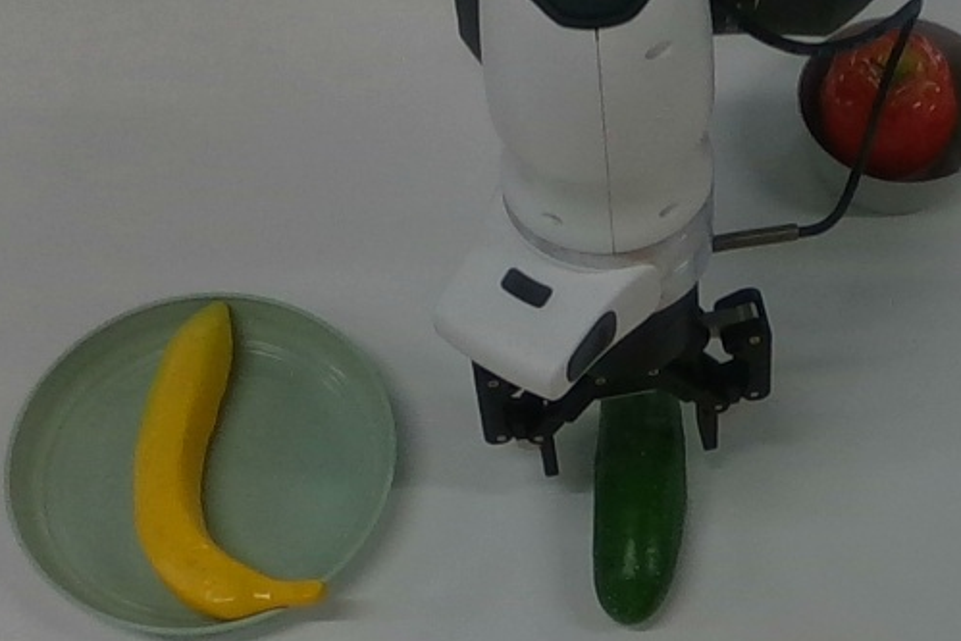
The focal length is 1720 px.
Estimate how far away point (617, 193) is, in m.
0.645
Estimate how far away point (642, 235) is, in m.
0.671
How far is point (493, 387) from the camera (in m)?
0.800
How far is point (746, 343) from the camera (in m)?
0.807
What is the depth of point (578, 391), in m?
0.806
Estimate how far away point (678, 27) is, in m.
0.593
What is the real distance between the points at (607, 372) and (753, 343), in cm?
8.2
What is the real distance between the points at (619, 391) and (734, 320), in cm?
6.7
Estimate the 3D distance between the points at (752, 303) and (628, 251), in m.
0.142
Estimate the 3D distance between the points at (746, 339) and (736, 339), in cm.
1.1
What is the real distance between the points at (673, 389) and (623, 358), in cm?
7.0
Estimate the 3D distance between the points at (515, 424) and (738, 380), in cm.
11.2
